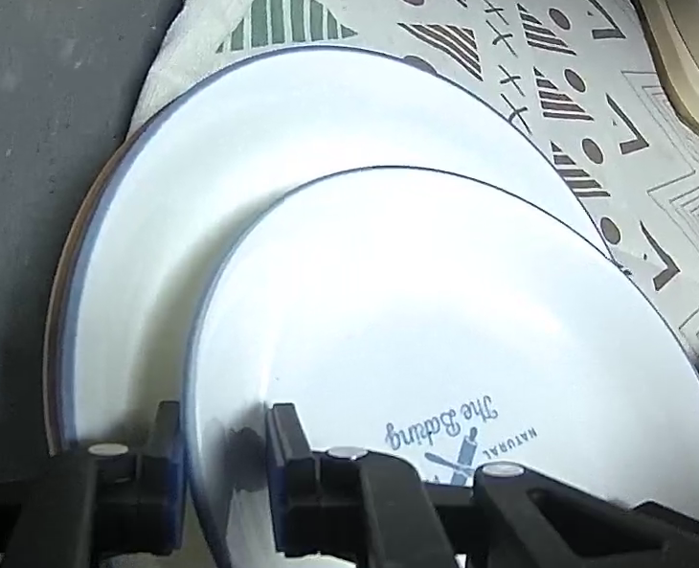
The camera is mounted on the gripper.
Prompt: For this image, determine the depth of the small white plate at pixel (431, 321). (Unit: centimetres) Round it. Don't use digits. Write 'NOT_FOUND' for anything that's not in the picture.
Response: Twenty centimetres

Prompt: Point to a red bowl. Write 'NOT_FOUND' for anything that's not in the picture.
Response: NOT_FOUND

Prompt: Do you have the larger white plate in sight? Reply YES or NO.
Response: YES

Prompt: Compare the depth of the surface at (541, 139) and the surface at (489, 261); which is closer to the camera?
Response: The surface at (489, 261)

